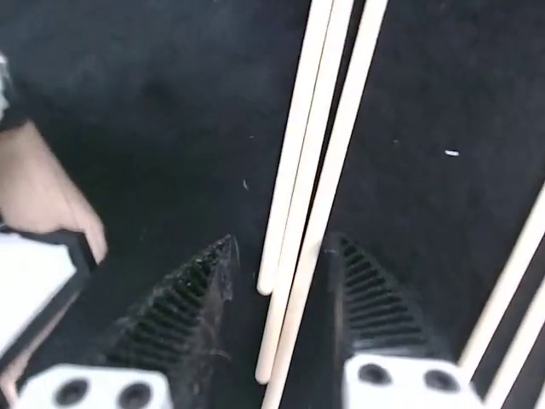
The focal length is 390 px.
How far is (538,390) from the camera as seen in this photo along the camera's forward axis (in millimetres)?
144

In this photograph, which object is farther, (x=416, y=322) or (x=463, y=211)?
(x=463, y=211)

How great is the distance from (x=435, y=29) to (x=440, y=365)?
9.6 cm

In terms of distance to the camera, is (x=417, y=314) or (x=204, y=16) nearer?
(x=417, y=314)

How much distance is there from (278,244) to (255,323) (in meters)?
0.031

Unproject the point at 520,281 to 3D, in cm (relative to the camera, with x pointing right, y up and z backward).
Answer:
(8.8, -2.9, -13.5)

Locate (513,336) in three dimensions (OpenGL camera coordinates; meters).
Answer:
(0.088, -0.049, -0.139)

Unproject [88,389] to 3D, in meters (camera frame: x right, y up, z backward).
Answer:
(-0.034, -0.036, -0.073)

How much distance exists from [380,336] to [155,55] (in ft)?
0.333

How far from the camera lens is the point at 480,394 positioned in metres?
0.143

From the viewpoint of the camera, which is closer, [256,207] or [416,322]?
[416,322]

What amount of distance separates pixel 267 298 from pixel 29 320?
0.257 feet

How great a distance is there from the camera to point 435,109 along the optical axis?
0.404 feet

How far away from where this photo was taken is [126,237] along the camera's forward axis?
0.131 m

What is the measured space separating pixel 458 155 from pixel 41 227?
0.141 metres

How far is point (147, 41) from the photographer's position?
0.119 meters

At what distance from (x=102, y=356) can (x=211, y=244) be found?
0.183ft

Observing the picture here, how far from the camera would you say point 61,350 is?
13.9 cm

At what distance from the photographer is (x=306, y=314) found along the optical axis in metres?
0.137

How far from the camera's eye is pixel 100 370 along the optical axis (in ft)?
0.252

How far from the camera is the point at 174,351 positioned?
0.086 meters
